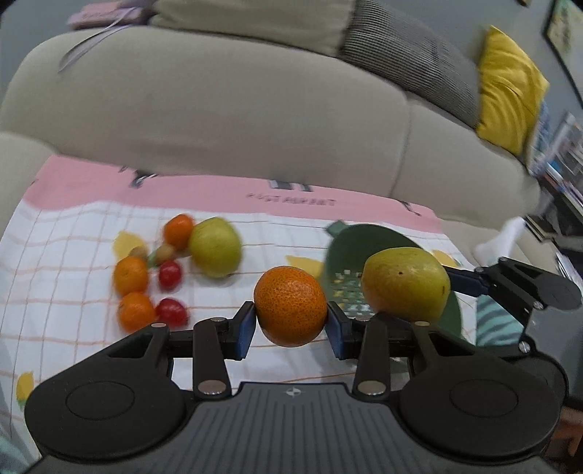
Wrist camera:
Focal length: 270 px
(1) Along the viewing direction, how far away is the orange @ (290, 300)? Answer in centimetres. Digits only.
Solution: 12.6
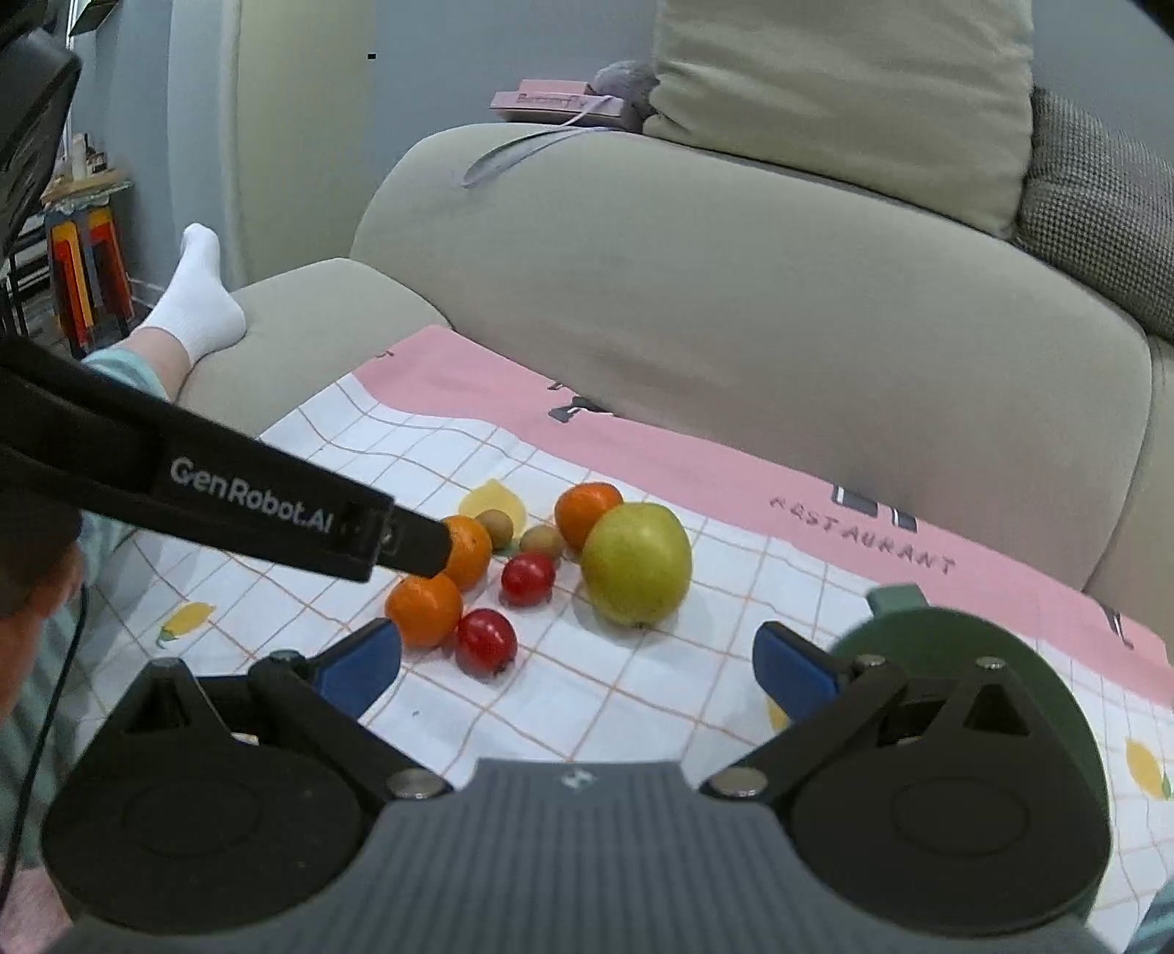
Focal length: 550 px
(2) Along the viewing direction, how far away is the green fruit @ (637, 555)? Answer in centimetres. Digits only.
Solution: 28.5
